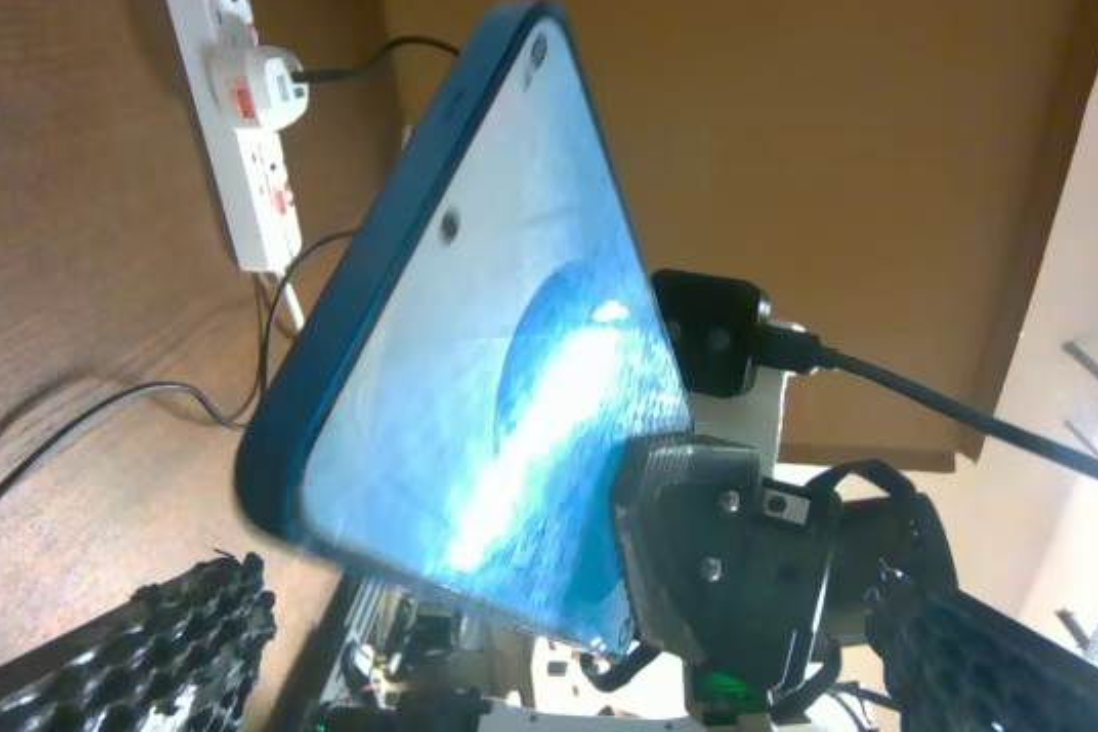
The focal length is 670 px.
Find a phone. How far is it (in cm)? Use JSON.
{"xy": [474, 380], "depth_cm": 8.5}
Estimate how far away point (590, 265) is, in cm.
11.3
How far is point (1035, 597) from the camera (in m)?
2.962
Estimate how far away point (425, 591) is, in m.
0.086
